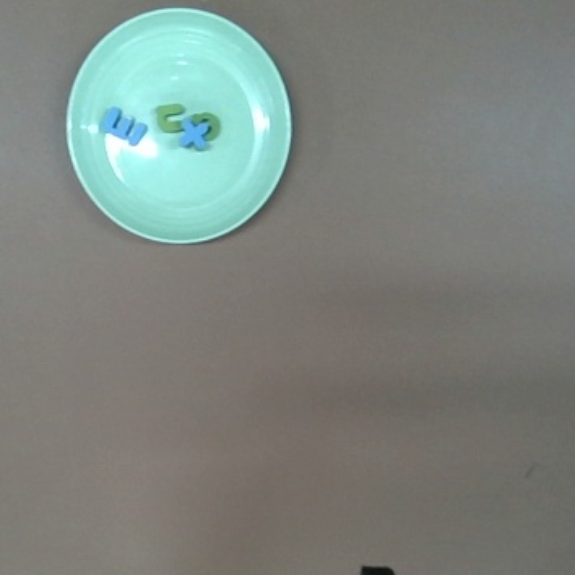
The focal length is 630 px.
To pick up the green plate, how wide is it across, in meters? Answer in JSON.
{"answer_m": 0.201}
